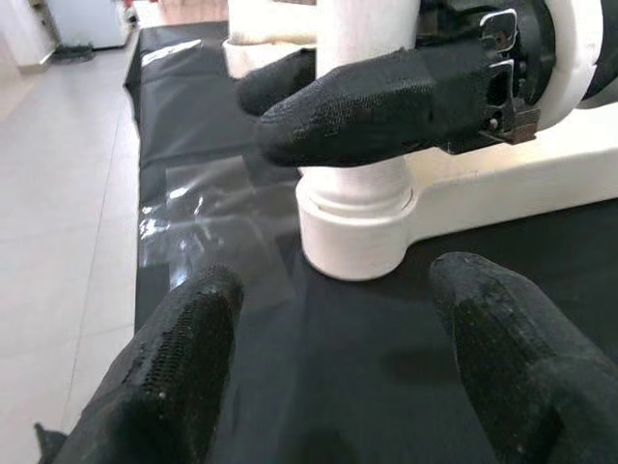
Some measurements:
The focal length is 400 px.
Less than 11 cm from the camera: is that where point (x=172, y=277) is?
no
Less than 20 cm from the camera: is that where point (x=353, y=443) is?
yes
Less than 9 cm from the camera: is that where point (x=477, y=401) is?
yes
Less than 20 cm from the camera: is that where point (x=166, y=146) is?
no
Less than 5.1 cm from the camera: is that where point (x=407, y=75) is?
no
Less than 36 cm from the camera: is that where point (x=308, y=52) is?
yes
